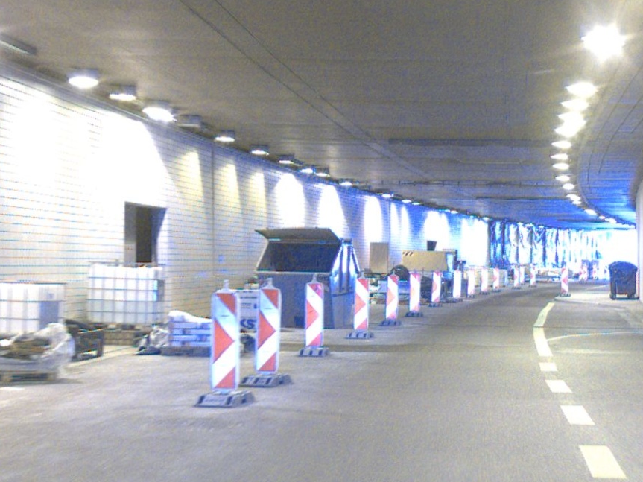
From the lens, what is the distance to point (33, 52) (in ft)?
60.3

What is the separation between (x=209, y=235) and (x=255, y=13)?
51.9ft

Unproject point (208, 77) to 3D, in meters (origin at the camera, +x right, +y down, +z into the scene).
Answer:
(-1.88, -2.62, 20.66)

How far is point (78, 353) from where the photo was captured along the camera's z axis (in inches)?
740

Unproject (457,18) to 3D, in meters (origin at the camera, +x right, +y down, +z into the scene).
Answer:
(1.70, -2.66, 14.99)

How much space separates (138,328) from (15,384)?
7.15 meters

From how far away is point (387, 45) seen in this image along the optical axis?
1701 cm

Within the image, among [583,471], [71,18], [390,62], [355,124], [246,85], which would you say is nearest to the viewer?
[583,471]

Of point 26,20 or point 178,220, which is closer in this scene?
point 26,20

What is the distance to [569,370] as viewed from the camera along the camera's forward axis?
684 inches

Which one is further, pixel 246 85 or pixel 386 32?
pixel 246 85

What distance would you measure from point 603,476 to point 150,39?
10.6 meters

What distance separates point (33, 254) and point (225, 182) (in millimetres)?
12509

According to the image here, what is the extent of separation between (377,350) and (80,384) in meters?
6.88

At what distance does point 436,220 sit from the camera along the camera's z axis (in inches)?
2733

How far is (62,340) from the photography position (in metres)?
15.9

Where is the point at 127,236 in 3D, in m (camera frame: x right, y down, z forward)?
(-3.93, -0.08, 25.36)

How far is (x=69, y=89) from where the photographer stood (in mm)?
21625

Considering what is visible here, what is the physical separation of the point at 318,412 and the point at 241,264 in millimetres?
21455

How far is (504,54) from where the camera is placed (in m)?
17.4

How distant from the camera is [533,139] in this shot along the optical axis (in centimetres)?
2959

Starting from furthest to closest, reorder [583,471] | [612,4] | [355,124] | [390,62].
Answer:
[355,124] > [390,62] > [612,4] > [583,471]
